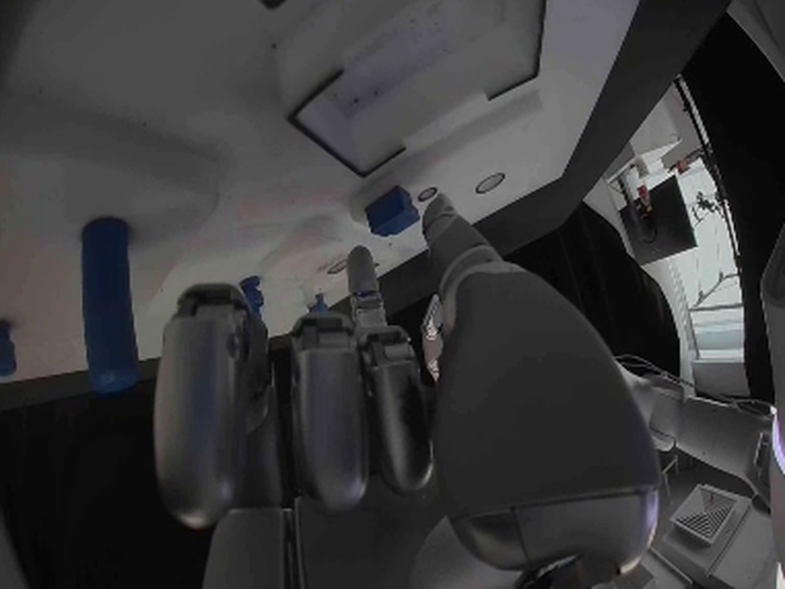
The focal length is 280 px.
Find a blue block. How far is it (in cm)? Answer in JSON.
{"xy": [392, 213], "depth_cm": 14.1}
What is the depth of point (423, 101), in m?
0.076
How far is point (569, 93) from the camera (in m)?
0.127
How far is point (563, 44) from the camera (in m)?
0.090
